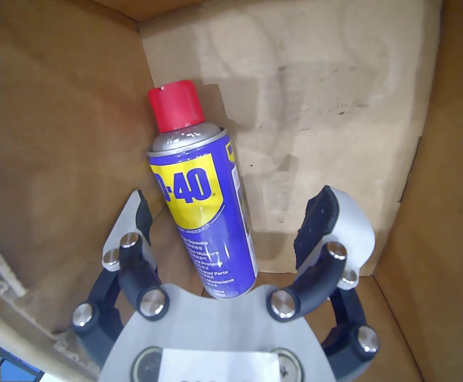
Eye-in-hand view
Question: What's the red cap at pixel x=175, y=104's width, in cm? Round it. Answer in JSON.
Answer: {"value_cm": 3}

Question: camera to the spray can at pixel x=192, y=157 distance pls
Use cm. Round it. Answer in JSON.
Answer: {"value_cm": 11}

